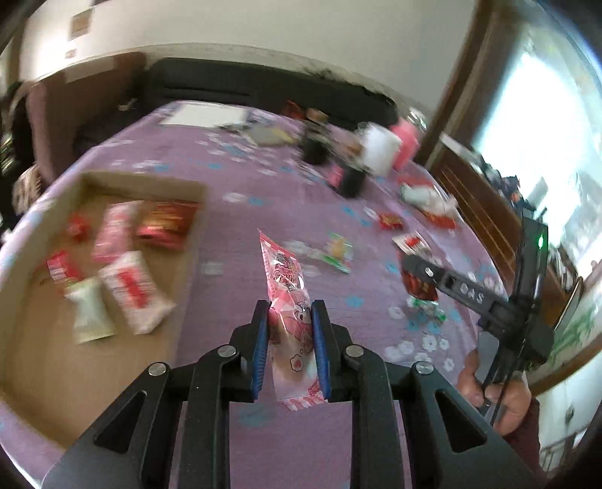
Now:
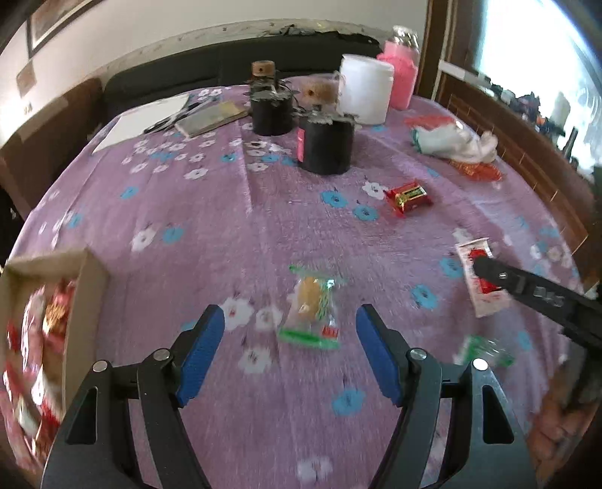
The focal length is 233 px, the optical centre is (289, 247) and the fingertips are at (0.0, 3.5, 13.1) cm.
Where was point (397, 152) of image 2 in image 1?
[388, 196]
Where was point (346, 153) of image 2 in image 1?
[359, 189]
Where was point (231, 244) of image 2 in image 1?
[294, 216]
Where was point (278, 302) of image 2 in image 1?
[320, 248]
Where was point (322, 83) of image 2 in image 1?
[359, 146]
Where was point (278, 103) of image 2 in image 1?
[325, 146]
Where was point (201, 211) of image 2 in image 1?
[273, 195]
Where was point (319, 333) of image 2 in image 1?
[341, 263]
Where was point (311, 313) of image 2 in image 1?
[339, 253]
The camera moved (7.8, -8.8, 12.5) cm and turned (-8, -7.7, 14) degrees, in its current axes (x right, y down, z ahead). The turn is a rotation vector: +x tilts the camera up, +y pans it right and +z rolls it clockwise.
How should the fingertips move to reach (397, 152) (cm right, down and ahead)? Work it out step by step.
Match in image 1: (388, 196)
Lens distortion: too large to triangulate
Estimated depth ≈ 23.7 cm
Right of the camera ≈ 12.6 cm
Down from the camera ≈ -11.2 cm
Offset = (right, down, depth) − fingertips = (12.6, -11.2, 23.7) − (0.0, 3.5, 13.1) = (12.6, -14.7, 10.6) cm
Is that point where the fingertips would close? no
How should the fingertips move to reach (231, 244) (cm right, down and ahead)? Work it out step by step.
Match in image 1: (294, 216)
Lens distortion: small
Corrected for the turn = (294, 216) rotated by (8, 7.7, -14) degrees = (314, 178)
Shift in x = 314 − 231 = 83 px
Pixels from centre = 314 − 289 = 25 px
Depth = (focal length × move right − pixels from centre × move ahead) / shift = (233 × 7.8 − 25 × 12.5) / 83 = (1817.4 − 312.5) / 83 = 1504.9 / 83 = 18.1 cm
Right of the camera = (x − centre x) × depth / focal length = (231 − 289) × 18.1 / 233 = -4.5 cm
Down from the camera = (y − centre y) × depth / focal length = (244 − 247) × 18.1 / 233 = -0.2 cm
Offset = (right, down, depth) − fingertips = (-4.5, -0.2, 18.1) − (0.0, 3.5, 13.1) = (-4.5, -3.7, 5.0) cm
Is that point where the fingertips would close? no
